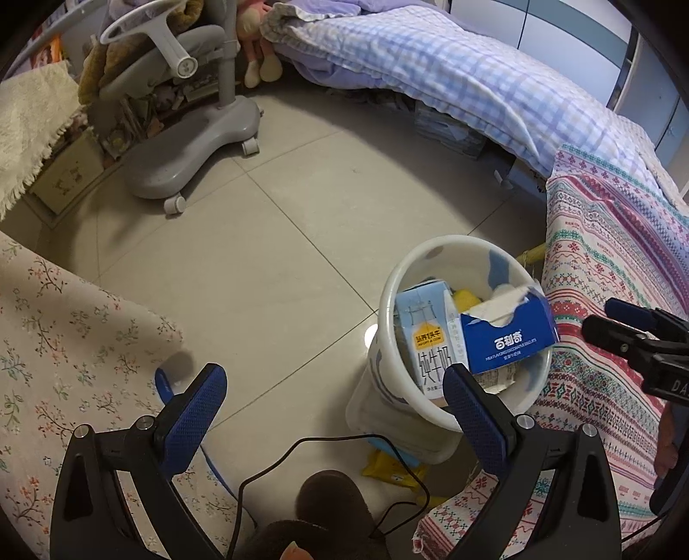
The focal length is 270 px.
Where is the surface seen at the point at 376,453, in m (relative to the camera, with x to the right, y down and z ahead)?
(0.064, 0.270, 0.380)

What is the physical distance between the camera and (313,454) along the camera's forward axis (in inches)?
15.48

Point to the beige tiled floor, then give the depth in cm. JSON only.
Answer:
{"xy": [267, 241], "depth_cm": 58.4}

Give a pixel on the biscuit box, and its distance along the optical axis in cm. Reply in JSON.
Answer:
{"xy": [508, 336], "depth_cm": 19.9}

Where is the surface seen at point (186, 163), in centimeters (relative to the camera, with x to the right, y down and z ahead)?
(-42.6, -36.1, 59.3)

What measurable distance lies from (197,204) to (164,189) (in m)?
0.111

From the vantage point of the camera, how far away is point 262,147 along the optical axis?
2.468 feet

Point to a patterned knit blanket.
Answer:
[616,267]

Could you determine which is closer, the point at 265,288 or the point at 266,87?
the point at 265,288

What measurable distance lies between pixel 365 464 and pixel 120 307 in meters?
0.444

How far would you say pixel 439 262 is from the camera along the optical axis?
0.826ft

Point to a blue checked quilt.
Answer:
(452,73)

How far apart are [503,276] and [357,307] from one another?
0.310 meters

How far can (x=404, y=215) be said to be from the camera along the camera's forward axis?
61.9cm

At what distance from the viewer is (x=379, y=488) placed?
0.364 meters

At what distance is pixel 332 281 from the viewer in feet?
1.771

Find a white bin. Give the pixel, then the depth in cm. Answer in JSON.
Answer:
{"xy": [389, 280], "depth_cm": 20.7}

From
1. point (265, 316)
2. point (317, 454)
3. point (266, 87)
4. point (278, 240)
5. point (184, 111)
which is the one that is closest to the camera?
point (317, 454)

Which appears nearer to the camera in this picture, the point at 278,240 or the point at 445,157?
the point at 278,240

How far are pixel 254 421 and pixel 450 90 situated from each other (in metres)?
0.813

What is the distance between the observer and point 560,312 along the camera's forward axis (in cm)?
20.6

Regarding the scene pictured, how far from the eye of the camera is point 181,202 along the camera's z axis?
616 millimetres
